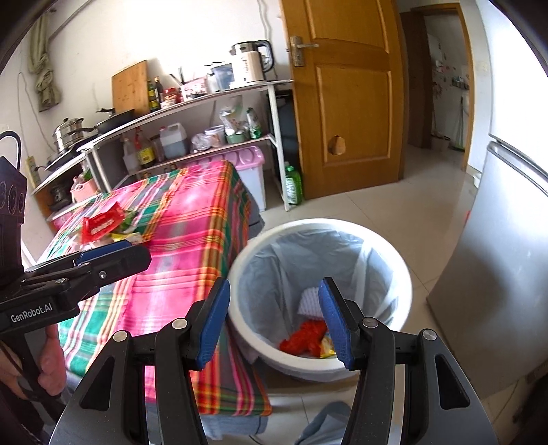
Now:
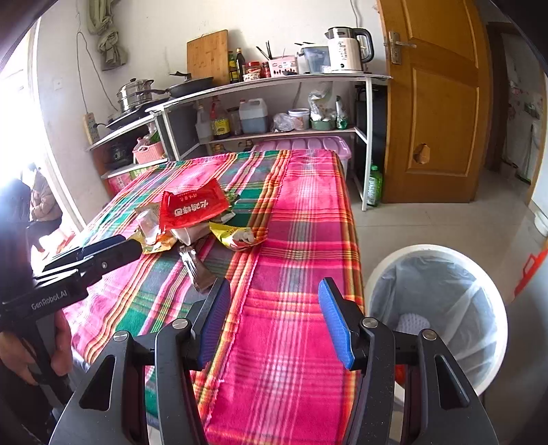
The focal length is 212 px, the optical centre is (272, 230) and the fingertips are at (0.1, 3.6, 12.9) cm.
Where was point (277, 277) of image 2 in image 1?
[155, 264]
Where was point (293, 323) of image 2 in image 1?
[160, 293]
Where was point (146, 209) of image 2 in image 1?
[74, 234]
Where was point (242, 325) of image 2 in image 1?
[130, 299]
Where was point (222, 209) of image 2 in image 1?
[120, 223]
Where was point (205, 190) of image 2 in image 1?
[111, 211]
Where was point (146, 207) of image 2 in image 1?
[74, 233]
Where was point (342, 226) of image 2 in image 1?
[209, 219]
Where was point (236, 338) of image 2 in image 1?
[126, 308]
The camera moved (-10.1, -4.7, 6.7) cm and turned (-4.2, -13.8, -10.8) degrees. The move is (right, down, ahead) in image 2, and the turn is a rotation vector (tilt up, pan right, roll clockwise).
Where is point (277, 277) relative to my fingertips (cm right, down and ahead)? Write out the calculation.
In image 1: (155, 264)
Lens distortion: too large to triangulate
Depth by eye ≈ 21.5 cm
Right of the camera = (x - centre x) × depth / focal length = (277 - 272) × 21.5 / 212 = 0.5 cm
Down from the camera = (y - centre y) × depth / focal length = (277 - 230) × 21.5 / 212 = 4.8 cm
From the fingertips = (right, down, depth) - fingertips = (0.5, 4.8, 21.5) - (0.1, 3.6, 12.9) = (0.4, 1.2, 8.6) cm
Between the fingers? no
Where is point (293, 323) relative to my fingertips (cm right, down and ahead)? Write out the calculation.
In image 1: (160, 293)
Lens distortion: too large to triangulate
Depth by eye ≈ 17.3 cm
Right of the camera ≈ 1.8 cm
Down from the camera ≈ 8.2 cm
From the fingertips = (right, down, depth) - fingertips = (1.8, 8.2, 17.3) - (0.1, 3.6, 12.9) = (1.7, 4.6, 4.4) cm
Between the fingers? no
